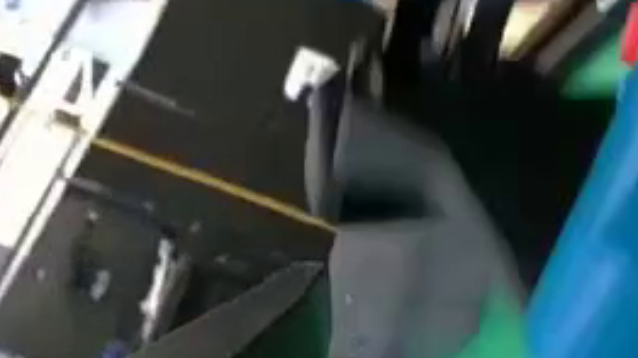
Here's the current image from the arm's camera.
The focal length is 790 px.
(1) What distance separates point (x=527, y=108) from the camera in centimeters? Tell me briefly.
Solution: I'd say 17 centimeters.
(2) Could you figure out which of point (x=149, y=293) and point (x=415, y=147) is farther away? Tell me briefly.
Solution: It's point (x=149, y=293).
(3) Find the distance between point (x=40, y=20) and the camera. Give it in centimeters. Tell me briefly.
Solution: I'd estimate 402 centimeters.
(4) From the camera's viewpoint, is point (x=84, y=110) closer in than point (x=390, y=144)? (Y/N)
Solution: N
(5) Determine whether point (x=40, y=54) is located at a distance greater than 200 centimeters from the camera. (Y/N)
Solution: Y
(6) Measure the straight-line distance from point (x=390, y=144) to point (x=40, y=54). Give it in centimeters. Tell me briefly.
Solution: It comes to 407 centimeters.
